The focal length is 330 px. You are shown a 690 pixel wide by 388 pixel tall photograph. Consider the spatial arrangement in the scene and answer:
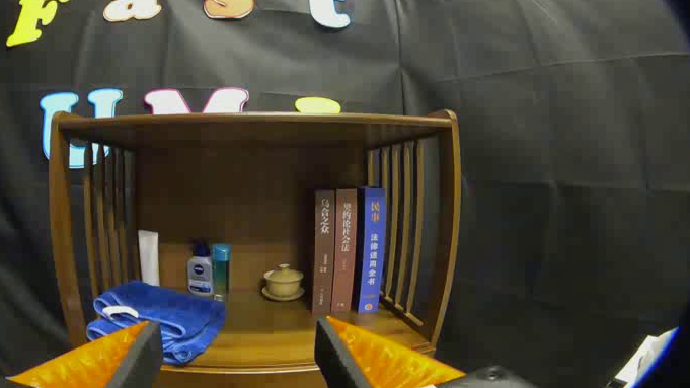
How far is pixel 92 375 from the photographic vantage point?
0.224ft

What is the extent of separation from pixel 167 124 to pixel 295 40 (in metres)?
0.900

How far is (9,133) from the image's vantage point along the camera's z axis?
0.684 m

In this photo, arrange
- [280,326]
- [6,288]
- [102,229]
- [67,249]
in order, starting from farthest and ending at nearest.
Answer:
[6,288] > [280,326] > [102,229] > [67,249]

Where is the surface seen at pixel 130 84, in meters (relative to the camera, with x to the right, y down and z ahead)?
(-0.678, -0.424, 0.865)

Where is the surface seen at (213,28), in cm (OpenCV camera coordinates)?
(-41.5, -67.0, 95.9)

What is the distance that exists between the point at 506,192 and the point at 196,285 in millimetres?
924

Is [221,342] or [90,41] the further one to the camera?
[90,41]

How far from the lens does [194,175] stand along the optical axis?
67.4cm

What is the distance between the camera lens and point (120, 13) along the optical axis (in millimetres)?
825

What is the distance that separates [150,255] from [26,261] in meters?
0.715

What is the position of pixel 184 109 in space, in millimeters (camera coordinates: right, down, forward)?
(-497, -314, 938)

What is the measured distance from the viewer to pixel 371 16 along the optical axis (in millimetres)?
1186

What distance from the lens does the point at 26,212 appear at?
728 mm

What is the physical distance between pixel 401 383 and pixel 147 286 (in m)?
0.545

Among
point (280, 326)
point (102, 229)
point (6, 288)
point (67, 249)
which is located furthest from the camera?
point (6, 288)

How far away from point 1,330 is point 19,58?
1271mm

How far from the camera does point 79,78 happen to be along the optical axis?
78.9cm

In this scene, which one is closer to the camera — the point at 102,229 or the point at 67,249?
the point at 67,249

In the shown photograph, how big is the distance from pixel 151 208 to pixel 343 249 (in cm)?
43.7

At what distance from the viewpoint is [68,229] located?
310mm

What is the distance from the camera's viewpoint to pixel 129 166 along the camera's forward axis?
1.987ft
